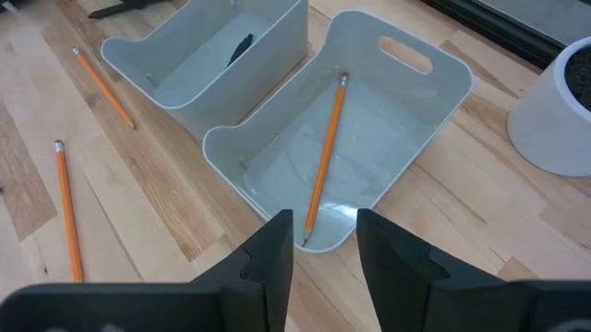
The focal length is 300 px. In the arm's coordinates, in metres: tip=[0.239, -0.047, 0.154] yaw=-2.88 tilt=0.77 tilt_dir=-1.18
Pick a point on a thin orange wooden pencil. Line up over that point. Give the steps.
Thin orange wooden pencil: pixel (60, 151)
Spot straight below the gripper: (332, 263)
Offset right in the image: about -0.314 m
Offset up in the image: about 0.130 m
Image right, in the arm's axes = (cos(yaw), sin(yaw)) = (cos(-2.88), sin(-2.88)) = (-0.966, -0.259)
Image up, in the arm's axes = (-sin(yaw), cos(yaw)) = (0.259, -0.966)
Move = offset right * image right + offset up * image up = -0.314 * (-0.966, -0.259) + 0.130 * (0.259, -0.966) = (0.337, -0.044) m
New position = tip + move = (0.239, -0.047) + (0.337, -0.044) = (0.576, -0.091) m
Distance to move = sqrt(0.337^2 + (-0.044)^2) = 0.340 m
Already lined up (within 0.02 m)? 0.340 >= 0.02, so no
